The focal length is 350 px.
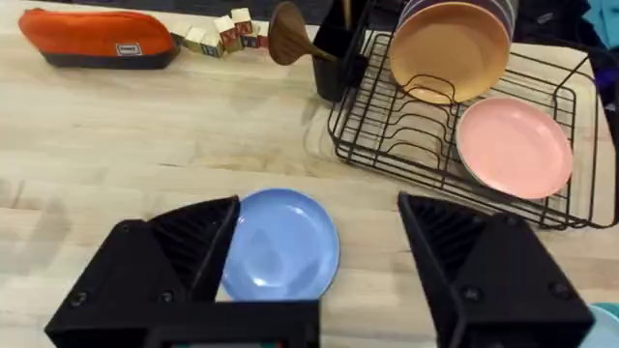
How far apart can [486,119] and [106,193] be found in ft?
2.015

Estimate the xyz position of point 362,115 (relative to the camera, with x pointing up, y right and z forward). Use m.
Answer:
(0.092, 0.083, 0.607)

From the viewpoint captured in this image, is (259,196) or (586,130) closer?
(259,196)

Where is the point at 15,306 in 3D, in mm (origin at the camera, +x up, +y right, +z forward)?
(-186, -401, 476)

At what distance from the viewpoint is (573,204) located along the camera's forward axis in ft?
1.847

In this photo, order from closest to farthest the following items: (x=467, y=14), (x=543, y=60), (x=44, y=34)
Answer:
(x=467, y=14) < (x=44, y=34) < (x=543, y=60)

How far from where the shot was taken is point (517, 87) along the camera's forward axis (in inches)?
25.34

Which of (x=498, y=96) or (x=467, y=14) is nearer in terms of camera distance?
(x=467, y=14)

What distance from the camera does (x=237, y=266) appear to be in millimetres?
502

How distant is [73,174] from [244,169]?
0.265 m

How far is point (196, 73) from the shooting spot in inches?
24.96

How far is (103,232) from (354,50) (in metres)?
0.461

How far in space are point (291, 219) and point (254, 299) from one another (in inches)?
4.82

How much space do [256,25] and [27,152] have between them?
0.433 metres

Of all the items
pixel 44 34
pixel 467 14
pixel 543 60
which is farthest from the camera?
pixel 543 60

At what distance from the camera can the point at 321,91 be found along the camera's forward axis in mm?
567

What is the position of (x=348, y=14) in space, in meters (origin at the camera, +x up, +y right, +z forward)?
(0.238, 0.054, 0.546)

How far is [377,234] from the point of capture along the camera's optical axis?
20.92 inches

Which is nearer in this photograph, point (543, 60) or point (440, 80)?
point (440, 80)

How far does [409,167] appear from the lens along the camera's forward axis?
576mm

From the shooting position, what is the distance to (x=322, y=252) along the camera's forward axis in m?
0.512

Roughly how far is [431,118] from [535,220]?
0.227 metres

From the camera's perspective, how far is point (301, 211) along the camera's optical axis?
0.533 m
